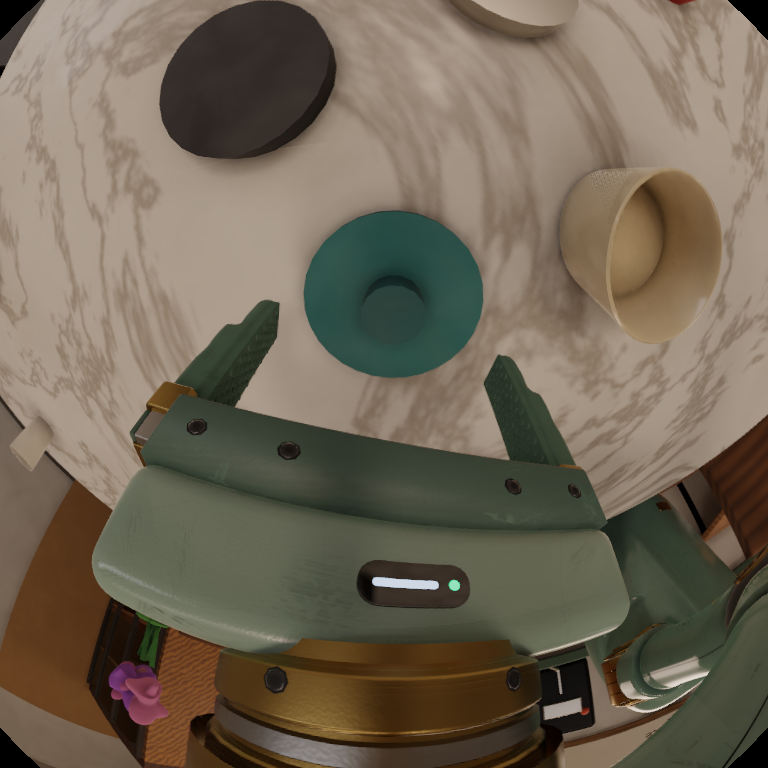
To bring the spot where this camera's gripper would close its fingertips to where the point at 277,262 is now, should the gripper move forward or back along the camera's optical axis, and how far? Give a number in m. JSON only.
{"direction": "forward", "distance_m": 0.023}

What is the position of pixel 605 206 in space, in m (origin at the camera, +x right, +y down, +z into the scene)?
(0.104, -0.084, 0.103)

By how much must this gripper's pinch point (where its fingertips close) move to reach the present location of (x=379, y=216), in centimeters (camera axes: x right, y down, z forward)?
(-0.5, -7.0, -0.1)

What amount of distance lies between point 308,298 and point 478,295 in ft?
0.337

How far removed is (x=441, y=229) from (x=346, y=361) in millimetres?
104

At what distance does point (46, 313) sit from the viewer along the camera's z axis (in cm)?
18.4

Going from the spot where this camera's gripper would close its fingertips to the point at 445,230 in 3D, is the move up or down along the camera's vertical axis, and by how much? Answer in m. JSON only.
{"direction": "up", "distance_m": 0.064}

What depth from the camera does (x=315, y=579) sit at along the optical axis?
0.130ft

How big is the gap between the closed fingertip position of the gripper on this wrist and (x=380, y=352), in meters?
0.051

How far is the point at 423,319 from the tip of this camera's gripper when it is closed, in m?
0.029

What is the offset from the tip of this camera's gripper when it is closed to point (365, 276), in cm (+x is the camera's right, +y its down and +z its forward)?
(-1.3, -4.2, 2.0)

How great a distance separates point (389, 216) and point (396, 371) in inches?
4.00

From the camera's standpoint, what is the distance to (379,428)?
25.7 cm

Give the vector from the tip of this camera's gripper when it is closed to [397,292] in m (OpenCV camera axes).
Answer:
(0.005, -0.028, 0.006)

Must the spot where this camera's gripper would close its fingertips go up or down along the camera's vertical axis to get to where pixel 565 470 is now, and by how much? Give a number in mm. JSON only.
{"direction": "down", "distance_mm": 44}

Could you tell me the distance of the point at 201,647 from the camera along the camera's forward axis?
126.5 centimetres

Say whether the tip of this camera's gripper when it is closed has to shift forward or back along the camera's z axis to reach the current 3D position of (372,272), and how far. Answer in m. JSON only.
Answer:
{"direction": "forward", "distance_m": 0.019}

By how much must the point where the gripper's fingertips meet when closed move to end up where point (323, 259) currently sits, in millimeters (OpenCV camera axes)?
(-37, -51, 14)

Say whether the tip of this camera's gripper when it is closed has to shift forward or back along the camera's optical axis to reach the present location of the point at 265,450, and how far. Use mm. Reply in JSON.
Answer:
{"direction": "back", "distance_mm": 94}

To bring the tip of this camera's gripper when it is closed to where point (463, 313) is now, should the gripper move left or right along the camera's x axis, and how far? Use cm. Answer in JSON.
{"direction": "right", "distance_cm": 4.7}
